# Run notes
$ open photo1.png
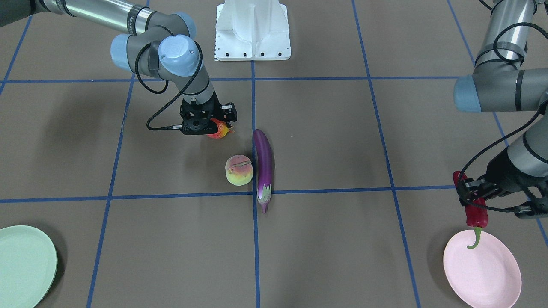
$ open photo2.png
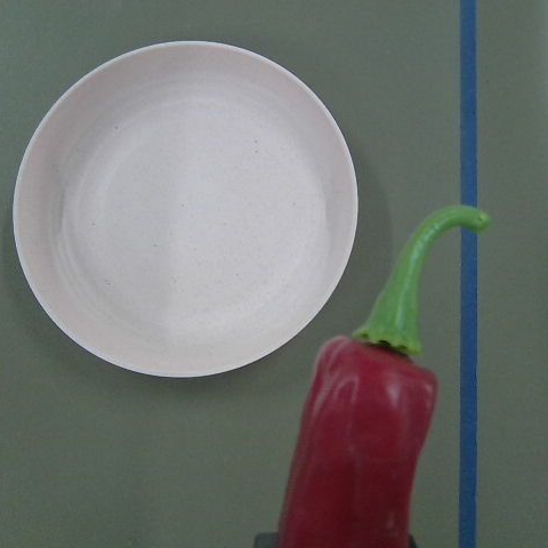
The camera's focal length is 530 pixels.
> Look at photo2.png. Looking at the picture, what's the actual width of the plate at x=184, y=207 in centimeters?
19.9
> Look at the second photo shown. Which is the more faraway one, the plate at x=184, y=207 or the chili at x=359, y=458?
plate
